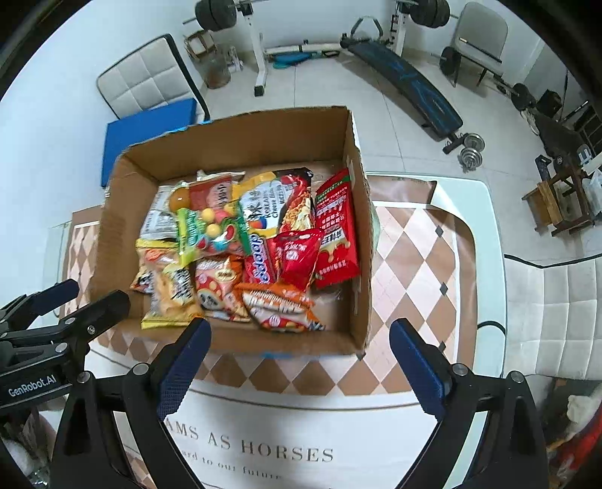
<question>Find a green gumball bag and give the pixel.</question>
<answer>(210, 230)</answer>
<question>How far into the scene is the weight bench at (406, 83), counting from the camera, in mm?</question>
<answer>1141 mm</answer>
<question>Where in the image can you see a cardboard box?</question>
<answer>(240, 143)</answer>
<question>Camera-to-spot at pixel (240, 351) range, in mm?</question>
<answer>210 mm</answer>
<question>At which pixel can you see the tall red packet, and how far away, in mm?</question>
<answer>(335, 225), 277 mm</answer>
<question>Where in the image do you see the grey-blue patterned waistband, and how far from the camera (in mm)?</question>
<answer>grey-blue patterned waistband not visible</answer>
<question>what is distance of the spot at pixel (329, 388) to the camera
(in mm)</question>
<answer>297 mm</answer>
